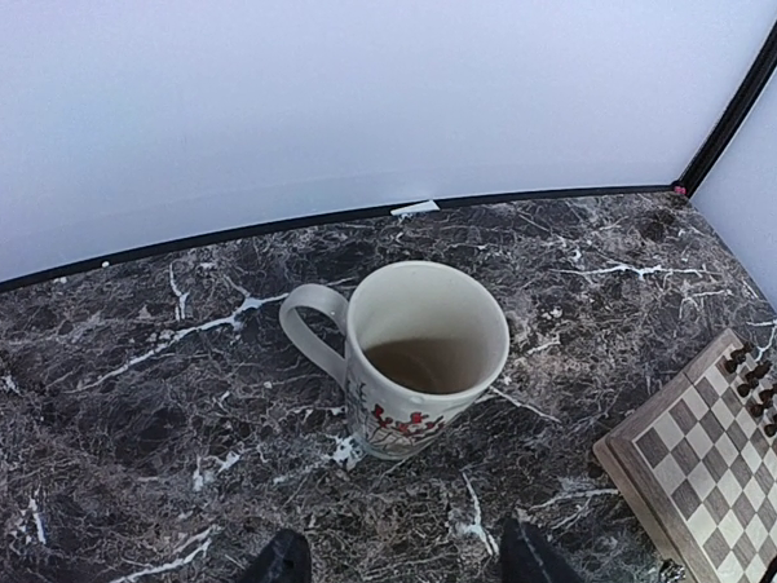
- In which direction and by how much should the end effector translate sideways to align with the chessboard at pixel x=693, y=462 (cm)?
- right 28.1 centimeters
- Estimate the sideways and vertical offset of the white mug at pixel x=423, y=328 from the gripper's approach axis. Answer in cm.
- right 1.5 centimeters, down 4.7 centimeters
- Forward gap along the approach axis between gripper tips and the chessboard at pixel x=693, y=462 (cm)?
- 19.3 centimeters
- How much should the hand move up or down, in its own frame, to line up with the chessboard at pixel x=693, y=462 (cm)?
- down 18.3 centimeters
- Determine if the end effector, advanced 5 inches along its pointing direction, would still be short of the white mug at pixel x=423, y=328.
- yes
